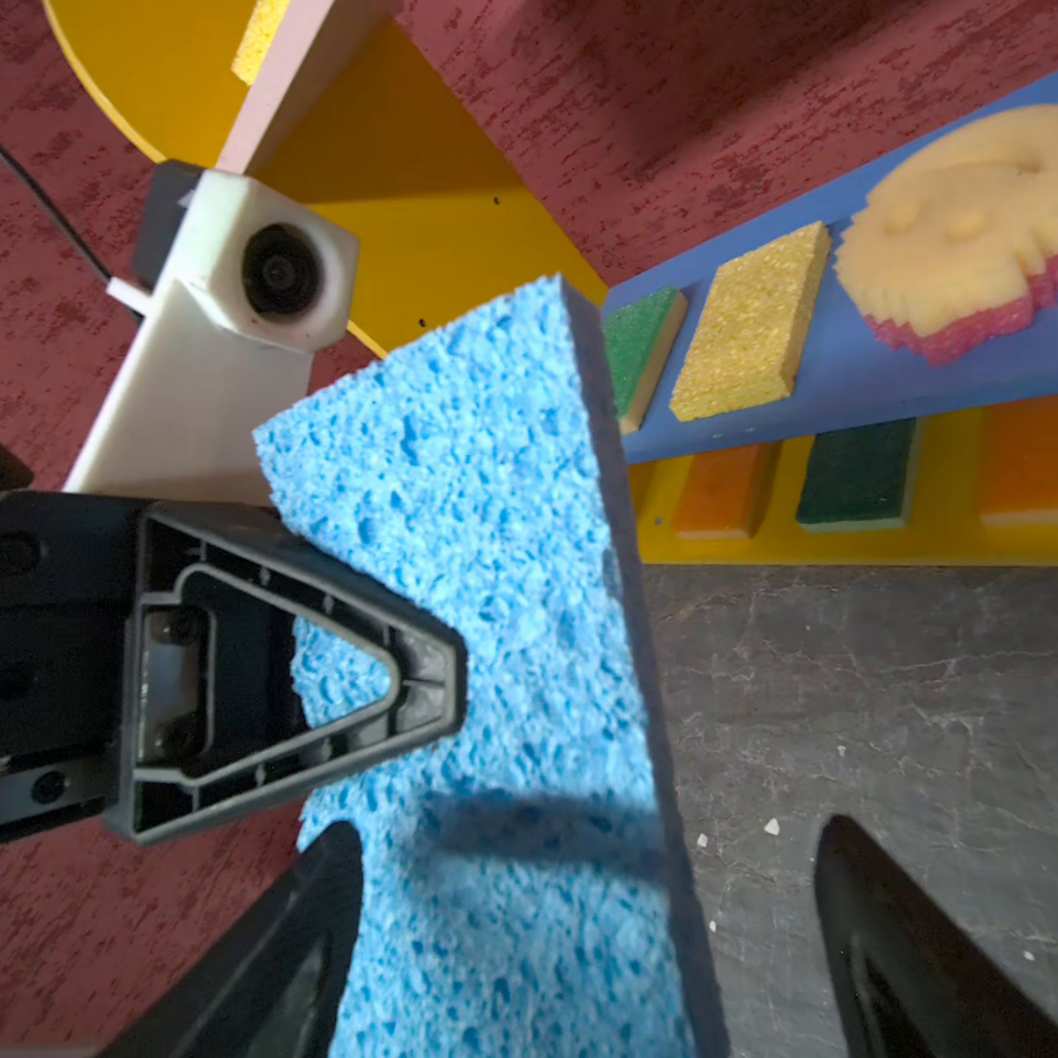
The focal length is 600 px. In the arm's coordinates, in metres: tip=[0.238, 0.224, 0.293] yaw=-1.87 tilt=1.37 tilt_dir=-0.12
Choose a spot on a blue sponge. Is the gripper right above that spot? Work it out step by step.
Blue sponge: at (445, 472)
Spot straight below the gripper: (571, 854)
Offset right in the image ≈ 0.009 m (measured in the arm's xy plane; from this camera angle, the point appears left of the landing spot)
Offset up in the image ≈ 0.047 m
Image right, in the arm's axes = (cos(yaw), sin(yaw)) = (cos(-1.87), sin(-1.87)) = (-0.295, -0.956)
Image up, in the arm's axes = (-sin(yaw), cos(yaw)) = (0.956, -0.295)
Move = offset right * image right + offset up * image up = 0.009 * (-0.295, -0.956) + 0.047 * (0.956, -0.295) = (0.042, -0.022) m
Target = tip + move = (0.238, 0.224) + (0.042, -0.022) = (0.280, 0.202) m
Length of the move = sqrt(0.042^2 + (-0.022)^2) = 0.047 m
Lined up (within 0.02 m)? 0.047 >= 0.02, so no
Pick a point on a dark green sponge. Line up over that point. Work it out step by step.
Dark green sponge: at (857, 490)
Spot straight below the gripper: (571, 854)
Offset right in the image ≈ 0.040 m
Offset up in the image ≈ 0.265 m
Image right, in the arm's axes = (cos(yaw), sin(yaw)) = (cos(-1.87), sin(-1.87)) = (-0.295, -0.956)
Image up, in the arm's axes = (-sin(yaw), cos(yaw)) = (0.956, -0.295)
Move = offset right * image right + offset up * image up = 0.040 * (-0.295, -0.956) + 0.265 * (0.956, -0.295) = (0.242, -0.116) m
Target = tip + move = (0.238, 0.224) + (0.242, -0.116) = (0.480, 0.108) m
Length of the move = sqrt(0.242^2 + (-0.116)^2) = 0.268 m
Lined up already (within 0.02 m)? 0.268 >= 0.02, so no
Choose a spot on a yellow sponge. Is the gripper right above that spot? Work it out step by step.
Yellow sponge: at (757, 314)
Spot straight below the gripper: (571, 854)
Offset right in the image ≈ 0.047 m
Offset up in the image ≈ 0.298 m
Image right, in the arm's axes = (cos(yaw), sin(yaw)) = (cos(-1.87), sin(-1.87)) = (-0.295, -0.956)
Image up, in the arm's axes = (-sin(yaw), cos(yaw)) = (0.956, -0.295)
Move = offset right * image right + offset up * image up = 0.047 * (-0.295, -0.956) + 0.298 * (0.956, -0.295) = (0.271, -0.133) m
Target = tip + move = (0.238, 0.224) + (0.271, -0.133) = (0.509, 0.091) m
Length of the move = sqrt(0.271^2 + (-0.133)^2) = 0.302 m
Lined up (within 0.02 m)? 0.302 >= 0.02, so no
